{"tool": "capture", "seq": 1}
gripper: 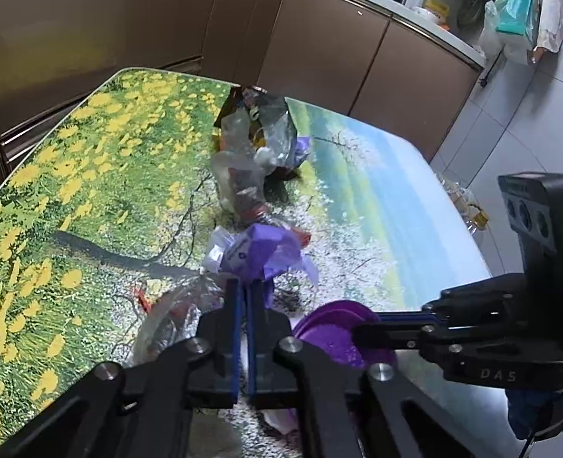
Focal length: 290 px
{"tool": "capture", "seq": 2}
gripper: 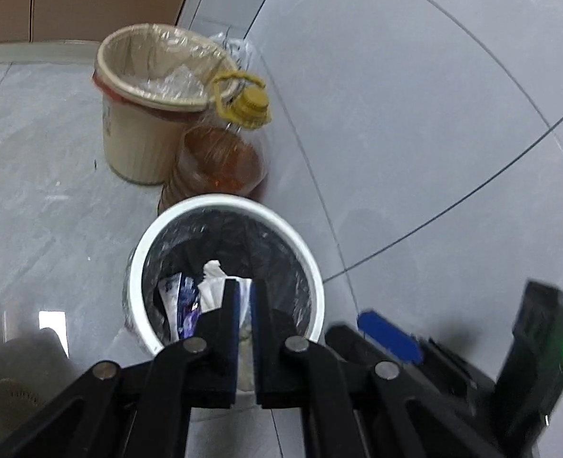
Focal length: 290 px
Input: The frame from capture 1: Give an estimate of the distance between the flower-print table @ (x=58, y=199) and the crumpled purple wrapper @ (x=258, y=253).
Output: 18.8 cm.
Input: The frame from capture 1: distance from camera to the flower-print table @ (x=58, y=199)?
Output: 19.1 cm.
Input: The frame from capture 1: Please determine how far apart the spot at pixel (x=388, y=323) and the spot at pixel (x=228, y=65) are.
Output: 92.8 cm.
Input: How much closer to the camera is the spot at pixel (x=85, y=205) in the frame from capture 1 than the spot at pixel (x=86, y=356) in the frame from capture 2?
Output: 19.8 cm.
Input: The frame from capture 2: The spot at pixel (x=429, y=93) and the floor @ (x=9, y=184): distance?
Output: 76.2 cm.
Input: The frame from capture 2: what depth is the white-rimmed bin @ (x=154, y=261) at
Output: 31.1 cm.
